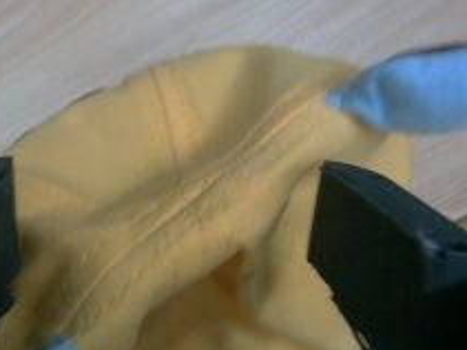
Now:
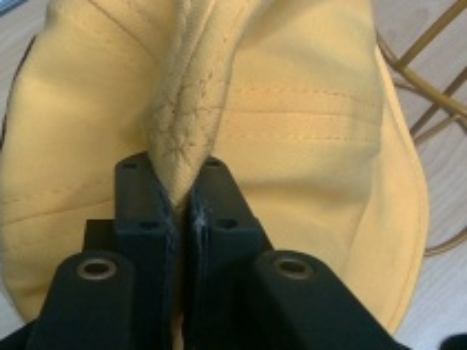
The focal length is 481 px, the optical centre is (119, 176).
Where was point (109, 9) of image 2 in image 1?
moved
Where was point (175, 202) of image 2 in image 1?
moved
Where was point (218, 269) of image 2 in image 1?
on the gripper
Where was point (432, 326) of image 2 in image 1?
out of view
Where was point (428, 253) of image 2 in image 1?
out of view
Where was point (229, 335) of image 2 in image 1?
on the gripper
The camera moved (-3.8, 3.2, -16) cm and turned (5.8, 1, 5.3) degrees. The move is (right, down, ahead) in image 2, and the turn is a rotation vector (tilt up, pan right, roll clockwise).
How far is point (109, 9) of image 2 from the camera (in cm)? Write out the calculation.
Same point in image 1: it moved, so can't triangulate
Depth ≈ 12.8 cm
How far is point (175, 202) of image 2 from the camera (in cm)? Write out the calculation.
Same point in image 1: it moved, so can't triangulate
Depth ≈ 9.6 cm
